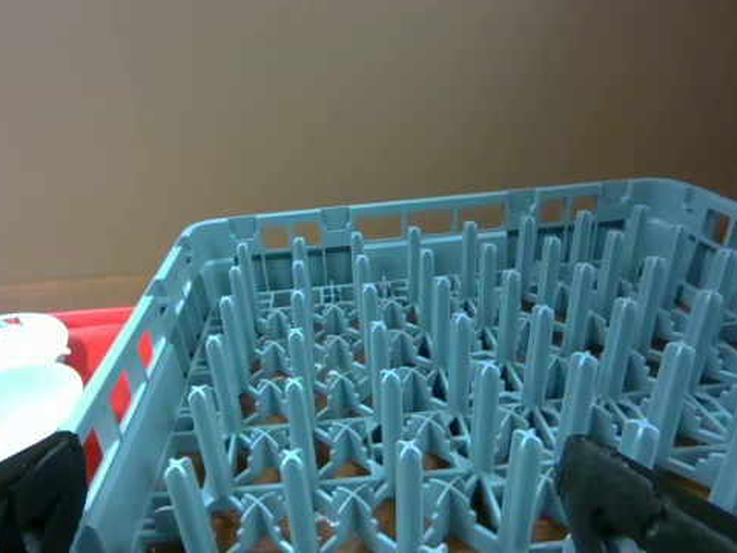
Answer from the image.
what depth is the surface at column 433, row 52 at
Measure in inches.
21.4

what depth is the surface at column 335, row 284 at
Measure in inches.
20.9

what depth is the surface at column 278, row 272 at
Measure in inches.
20.6

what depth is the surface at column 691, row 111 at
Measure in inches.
23.3

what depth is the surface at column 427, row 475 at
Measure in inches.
12.1

